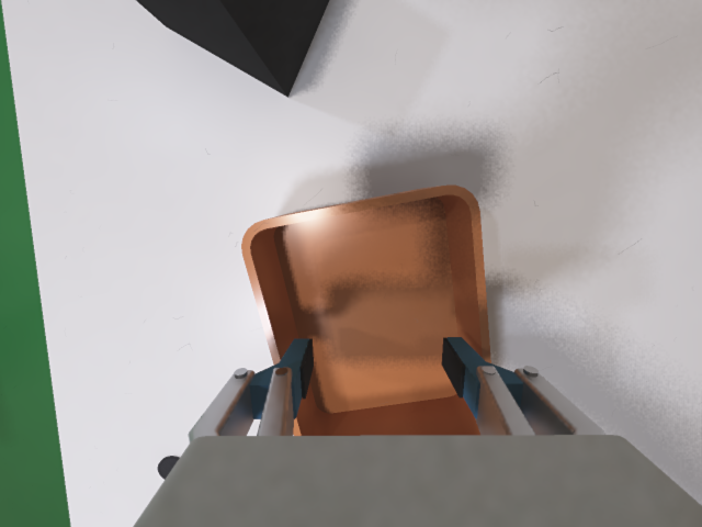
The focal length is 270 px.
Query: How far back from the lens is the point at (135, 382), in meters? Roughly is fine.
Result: approximately 0.18 meters
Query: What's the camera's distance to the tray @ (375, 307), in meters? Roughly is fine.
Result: approximately 0.16 meters
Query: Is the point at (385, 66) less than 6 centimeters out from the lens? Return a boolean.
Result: false
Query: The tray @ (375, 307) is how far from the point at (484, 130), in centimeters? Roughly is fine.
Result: approximately 11 centimeters
